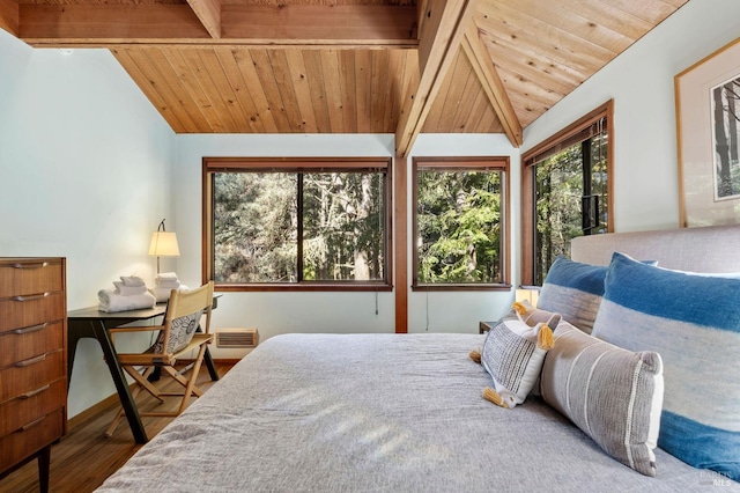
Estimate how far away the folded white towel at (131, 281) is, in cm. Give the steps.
Edge pixels: (120, 280), (144, 281)
Actual size ≈ 17.0 cm
Apparent size = √((144 − 120)² + (281 − 280)²) = 24 px
Focal length ≈ 330 px
Depth = focal length × actual size ÷ apparent size = 330 × 17.0 ÷ 24 = 233.8 cm
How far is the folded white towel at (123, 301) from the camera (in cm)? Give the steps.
Edge pixels: (98, 301), (155, 297)
Actual size ≈ 37.7 cm
Apparent size = √((155 − 98)² + (301 − 297)²) = 57 px
Depth = focal length × actual size ÷ apparent size = 330 × 37.7 ÷ 57 = 218.3 cm
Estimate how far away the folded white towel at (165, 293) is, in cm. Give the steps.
Edge pixels: (152, 291), (188, 288)
Actual size ≈ 29.3 cm
Apparent size = √((188 − 152)² + (291 − 288)²) = 36 px
Depth = focal length × actual size ÷ apparent size = 330 × 29.3 ÷ 36 = 268.6 cm
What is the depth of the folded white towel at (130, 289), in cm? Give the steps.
Edge pixels: (114, 286), (147, 290)
Actual size ≈ 23.1 cm
Apparent size = √((147 − 114)² + (290 − 286)²) = 33 px
Depth = focal length × actual size ÷ apparent size = 330 × 23.1 ÷ 33 = 231.0 cm
